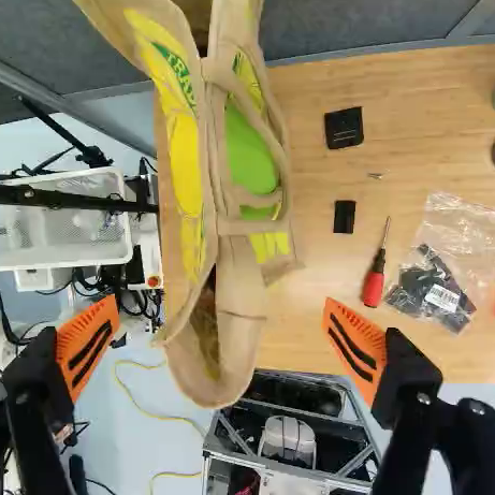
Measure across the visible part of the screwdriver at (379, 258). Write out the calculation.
Physical size: about 16.3 cm
Edges: (368, 306), (390, 218)
Size in pixels = sqrt((390 - 368)^2 + (306 - 218)^2) = 91 px
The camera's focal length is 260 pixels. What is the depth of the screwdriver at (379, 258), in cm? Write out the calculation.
Depth = focal length * physical size / size in pixels = 260 * 16.3 / 91 = 46.6 cm
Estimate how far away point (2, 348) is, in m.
0.52
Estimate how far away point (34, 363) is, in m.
0.11
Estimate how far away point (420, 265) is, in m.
0.46
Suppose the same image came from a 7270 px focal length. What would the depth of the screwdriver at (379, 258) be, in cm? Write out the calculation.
Depth = focal length * physical size / size in pixels = 7270 * 16.3 / 91 = 1302.2 cm
